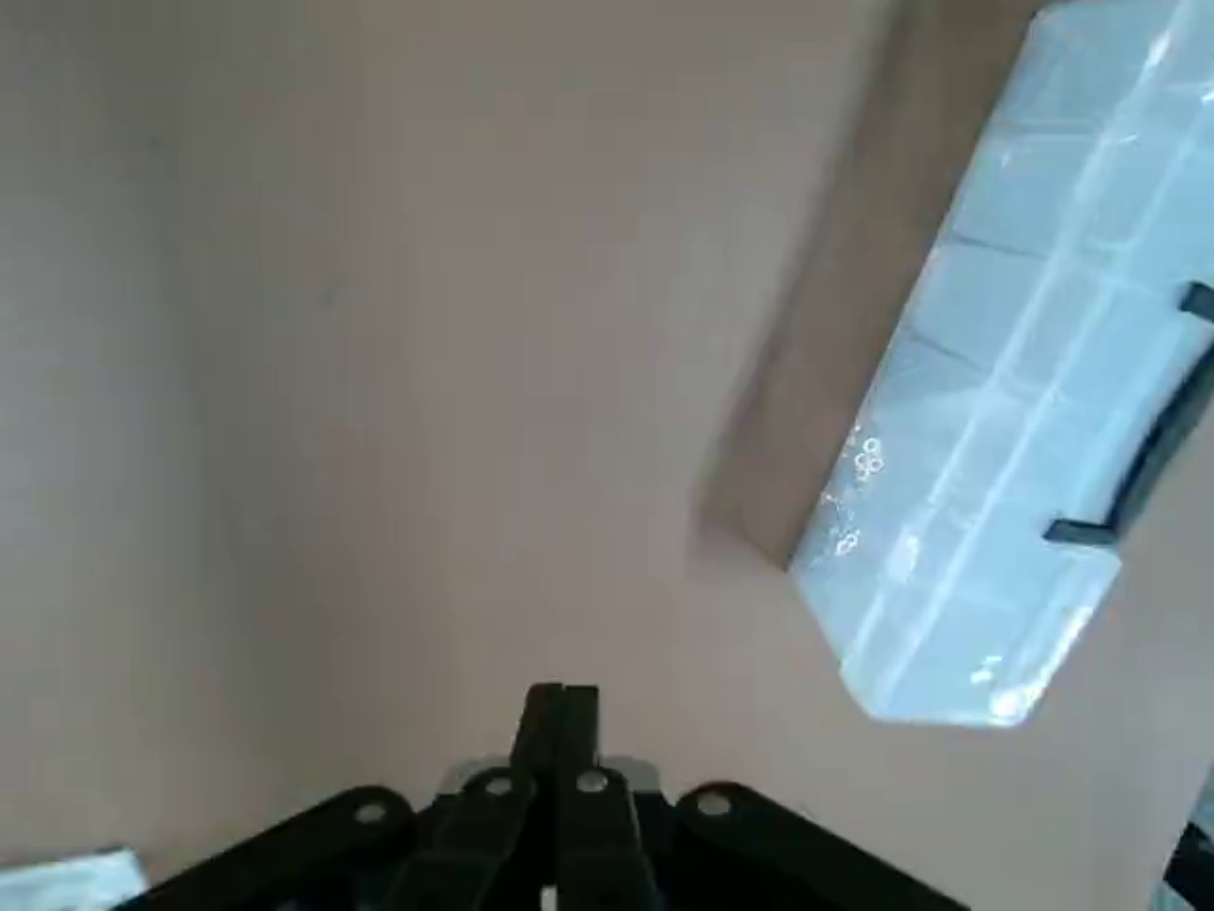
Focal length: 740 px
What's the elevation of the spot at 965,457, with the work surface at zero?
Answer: 9.8 centimeters
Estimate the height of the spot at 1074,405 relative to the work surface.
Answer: 10.6 centimeters
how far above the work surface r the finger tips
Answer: 26.1 centimeters
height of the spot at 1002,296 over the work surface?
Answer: 7.4 centimeters
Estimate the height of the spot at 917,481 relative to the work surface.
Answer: 8.0 centimeters
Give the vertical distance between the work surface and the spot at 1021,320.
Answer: 9.4 centimeters
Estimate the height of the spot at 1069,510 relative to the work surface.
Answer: 10.9 centimeters
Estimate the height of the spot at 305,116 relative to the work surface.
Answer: 0.0 centimeters
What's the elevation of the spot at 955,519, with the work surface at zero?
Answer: 10.2 centimeters
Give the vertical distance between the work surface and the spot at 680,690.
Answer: 0.0 centimeters
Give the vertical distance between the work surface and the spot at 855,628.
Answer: 8.9 centimeters
